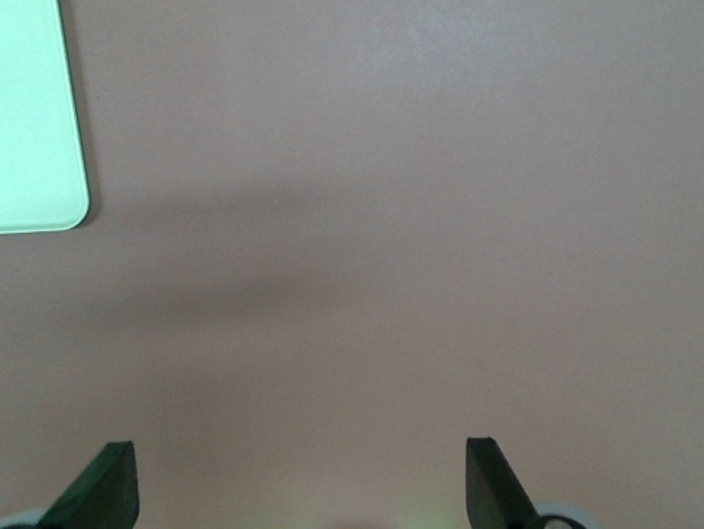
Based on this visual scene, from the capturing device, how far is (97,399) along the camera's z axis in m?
0.667

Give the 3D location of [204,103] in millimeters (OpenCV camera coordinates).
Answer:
(-155, -170, 579)

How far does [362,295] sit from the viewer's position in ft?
2.099

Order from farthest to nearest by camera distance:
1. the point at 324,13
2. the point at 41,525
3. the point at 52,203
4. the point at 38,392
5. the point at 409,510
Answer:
1. the point at 409,510
2. the point at 38,392
3. the point at 52,203
4. the point at 324,13
5. the point at 41,525

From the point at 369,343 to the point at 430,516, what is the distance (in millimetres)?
251

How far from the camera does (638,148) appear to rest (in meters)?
0.603

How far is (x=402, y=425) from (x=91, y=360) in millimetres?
378

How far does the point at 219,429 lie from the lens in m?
0.682

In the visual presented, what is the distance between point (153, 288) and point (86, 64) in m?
0.250

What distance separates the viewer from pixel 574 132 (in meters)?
0.597

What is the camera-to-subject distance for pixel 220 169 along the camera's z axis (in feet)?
1.961

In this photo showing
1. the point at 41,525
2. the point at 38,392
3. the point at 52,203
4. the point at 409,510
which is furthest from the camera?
the point at 409,510

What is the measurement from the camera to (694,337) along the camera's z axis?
2.179ft

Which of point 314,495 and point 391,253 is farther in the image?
point 314,495

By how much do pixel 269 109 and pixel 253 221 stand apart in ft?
0.403

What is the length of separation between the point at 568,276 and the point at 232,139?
405 mm

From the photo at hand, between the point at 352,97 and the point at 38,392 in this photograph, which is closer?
the point at 352,97

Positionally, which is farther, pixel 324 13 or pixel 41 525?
pixel 324 13

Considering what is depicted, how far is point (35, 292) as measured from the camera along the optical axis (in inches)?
24.79

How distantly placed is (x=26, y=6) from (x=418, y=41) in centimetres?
40.0

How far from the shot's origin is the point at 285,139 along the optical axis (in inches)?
23.27

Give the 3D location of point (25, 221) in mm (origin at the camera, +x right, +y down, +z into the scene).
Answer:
(-360, -47, 603)

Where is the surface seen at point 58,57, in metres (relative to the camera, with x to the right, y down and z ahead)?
(-0.303, -0.214, 0.559)
